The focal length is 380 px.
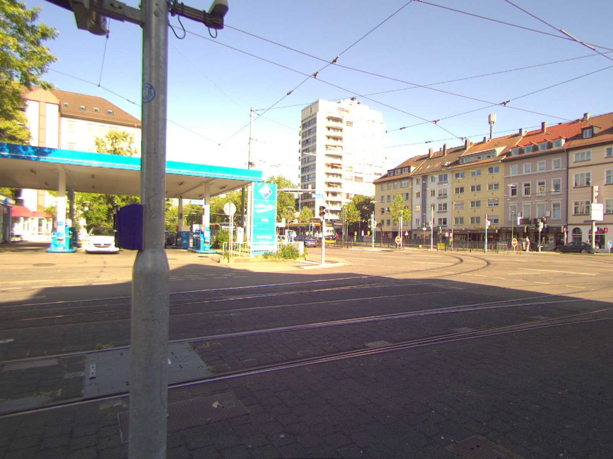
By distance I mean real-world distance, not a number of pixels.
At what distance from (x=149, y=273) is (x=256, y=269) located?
153 inches

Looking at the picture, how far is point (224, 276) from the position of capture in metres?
12.1

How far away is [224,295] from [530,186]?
206ft

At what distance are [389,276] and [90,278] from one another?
31.0 feet

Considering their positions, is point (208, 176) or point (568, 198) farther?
point (568, 198)

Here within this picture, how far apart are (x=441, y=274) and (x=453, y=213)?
207 ft

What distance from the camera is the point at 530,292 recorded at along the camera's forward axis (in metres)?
8.98

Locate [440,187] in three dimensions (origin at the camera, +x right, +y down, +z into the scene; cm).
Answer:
(2660, -789, 7407)

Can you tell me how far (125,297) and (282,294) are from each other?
126 inches

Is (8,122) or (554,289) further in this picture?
(8,122)

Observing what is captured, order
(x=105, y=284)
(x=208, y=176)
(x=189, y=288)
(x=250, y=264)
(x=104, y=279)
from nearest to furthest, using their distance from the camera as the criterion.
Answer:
(x=189, y=288) → (x=105, y=284) → (x=104, y=279) → (x=250, y=264) → (x=208, y=176)

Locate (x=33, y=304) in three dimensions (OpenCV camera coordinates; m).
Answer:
(-4.95, 1.31, 6.97)

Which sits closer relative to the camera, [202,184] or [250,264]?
[250,264]

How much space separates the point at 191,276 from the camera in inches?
475

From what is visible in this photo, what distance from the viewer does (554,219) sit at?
55.3 meters

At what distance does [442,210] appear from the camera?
73.5 meters

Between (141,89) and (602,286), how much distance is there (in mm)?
12557

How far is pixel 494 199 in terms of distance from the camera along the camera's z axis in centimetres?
6397

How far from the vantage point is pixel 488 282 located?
10.7 m

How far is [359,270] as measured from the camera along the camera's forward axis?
559 inches

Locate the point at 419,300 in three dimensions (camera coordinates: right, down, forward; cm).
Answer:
(230, 139, 763)

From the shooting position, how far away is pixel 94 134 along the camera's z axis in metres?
51.0

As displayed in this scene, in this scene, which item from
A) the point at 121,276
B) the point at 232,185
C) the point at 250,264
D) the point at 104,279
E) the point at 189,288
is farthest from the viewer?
the point at 232,185
